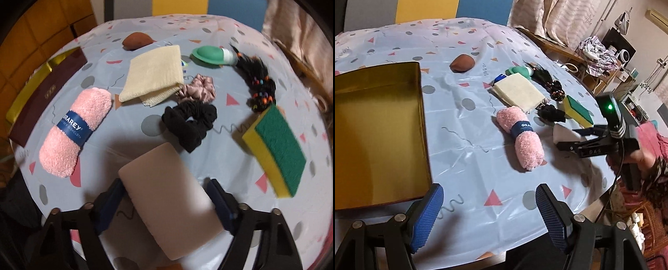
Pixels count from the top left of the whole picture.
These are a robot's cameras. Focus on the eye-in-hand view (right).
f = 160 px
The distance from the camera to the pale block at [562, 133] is 32.4cm.
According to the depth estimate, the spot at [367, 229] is 5.2cm from the camera.
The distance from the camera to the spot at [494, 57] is 51.0cm.
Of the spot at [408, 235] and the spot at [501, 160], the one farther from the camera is the spot at [501, 160].
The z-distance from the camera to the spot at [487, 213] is 19.1cm.
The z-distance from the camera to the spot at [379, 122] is 21.0cm.
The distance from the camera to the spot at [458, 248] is 15.3cm.
